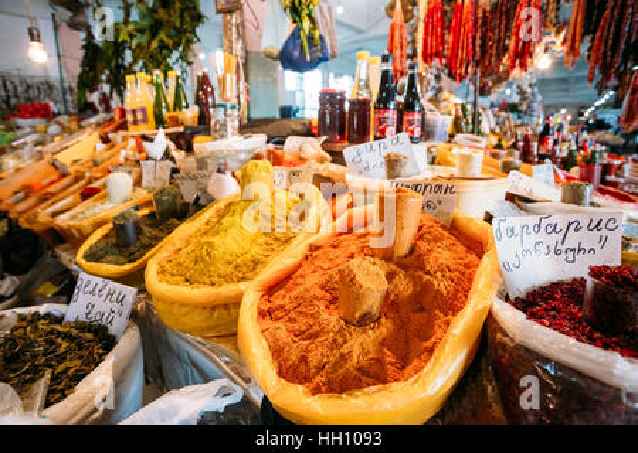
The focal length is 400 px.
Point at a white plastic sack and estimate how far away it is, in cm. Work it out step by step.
Pixel: (187, 404)
Edges: (121, 423), (240, 388)
Span in the image = √((240 - 121)² + (423 - 388)²) = 124 px
True span ≈ 19.3 cm
Depth = focal length × true span / span in the image = 400 × 19.3 / 124 = 62.3 cm
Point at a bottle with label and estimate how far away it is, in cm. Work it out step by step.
Pixel: (360, 104)
Edges: (357, 142), (363, 53)
Span in the image = √((363 - 357)² + (142 - 53)²) = 89 px
True span ≈ 30.7 cm
Depth = focal length × true span / span in the image = 400 × 30.7 / 89 = 138.0 cm
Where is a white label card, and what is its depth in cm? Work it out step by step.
Pixel: (555, 247)
Edges: (499, 258), (621, 234)
Span in the image = √((621 - 499)² + (258 - 234)²) = 124 px
True span ≈ 18.9 cm
Depth = focal length × true span / span in the image = 400 × 18.9 / 124 = 61.0 cm
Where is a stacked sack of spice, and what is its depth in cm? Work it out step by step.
Pixel: (372, 316)
Edges: (258, 381), (494, 248)
Span in the image = √((494 - 258)² + (381 - 248)²) = 271 px
True span ≈ 40.4 cm
Depth = focal length × true span / span in the image = 400 × 40.4 / 271 = 59.6 cm
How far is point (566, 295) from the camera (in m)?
0.584
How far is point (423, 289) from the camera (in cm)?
62.7
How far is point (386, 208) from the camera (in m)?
0.667
